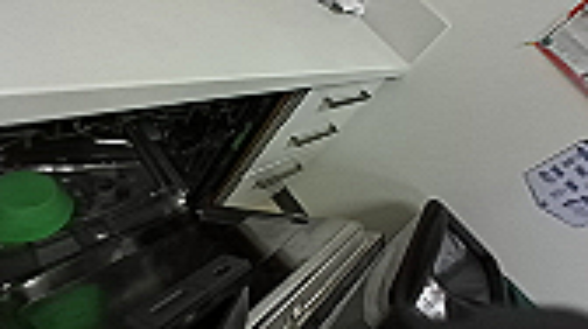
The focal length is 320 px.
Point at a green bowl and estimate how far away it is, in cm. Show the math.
Pixel: (29, 204)
Opposite edges: (36, 173), (36, 239)
Size in the image = 239 - 173 = 66 px
Actual size ≈ 17.6 cm
Depth = focal length · actual size / size in the image = 320 · 17.6 / 66 = 85.3 cm
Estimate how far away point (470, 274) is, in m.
1.068
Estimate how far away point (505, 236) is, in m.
1.052
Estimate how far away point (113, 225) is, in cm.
98.7
